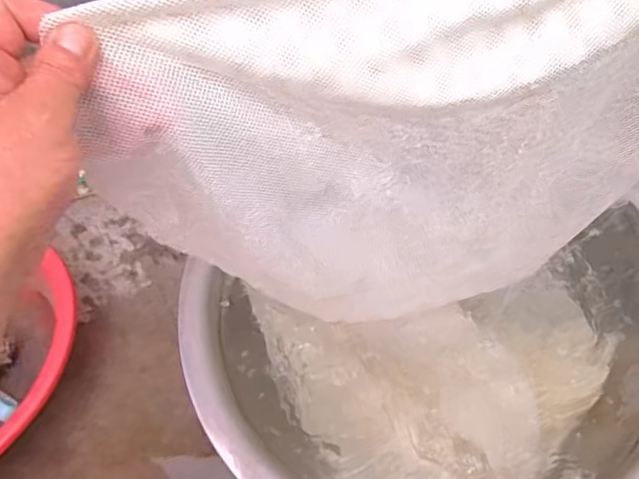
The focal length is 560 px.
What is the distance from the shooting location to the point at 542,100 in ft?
1.123

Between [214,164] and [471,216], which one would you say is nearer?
[214,164]

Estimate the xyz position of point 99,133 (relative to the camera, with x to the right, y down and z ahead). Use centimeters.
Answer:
(-11.3, -5.8, 31.9)

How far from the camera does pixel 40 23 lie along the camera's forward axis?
286 mm

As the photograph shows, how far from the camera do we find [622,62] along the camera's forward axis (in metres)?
0.328

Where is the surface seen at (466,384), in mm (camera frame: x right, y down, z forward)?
(157, 152, 586)

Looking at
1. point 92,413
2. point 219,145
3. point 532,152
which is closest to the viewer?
point 219,145

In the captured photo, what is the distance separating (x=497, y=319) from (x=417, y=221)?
0.250 m

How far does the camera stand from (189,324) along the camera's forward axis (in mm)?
635

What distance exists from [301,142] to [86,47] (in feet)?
0.434

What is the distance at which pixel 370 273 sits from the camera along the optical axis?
498 millimetres

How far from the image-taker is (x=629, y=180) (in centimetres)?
42.8

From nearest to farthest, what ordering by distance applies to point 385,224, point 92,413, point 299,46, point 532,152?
point 299,46, point 532,152, point 385,224, point 92,413

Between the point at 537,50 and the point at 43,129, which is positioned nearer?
the point at 43,129

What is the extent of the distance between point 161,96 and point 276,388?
1.277ft

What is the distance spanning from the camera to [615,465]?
1.789 feet

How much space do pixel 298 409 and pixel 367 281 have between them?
0.184 m

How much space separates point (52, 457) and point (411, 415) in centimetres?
46.8

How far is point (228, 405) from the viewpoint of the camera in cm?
60.5

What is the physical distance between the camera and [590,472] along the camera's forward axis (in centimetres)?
54.7

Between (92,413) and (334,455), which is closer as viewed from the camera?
(334,455)

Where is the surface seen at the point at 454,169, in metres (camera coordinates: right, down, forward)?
(0.102, -0.053, 0.411)

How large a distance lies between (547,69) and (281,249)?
23.0 cm
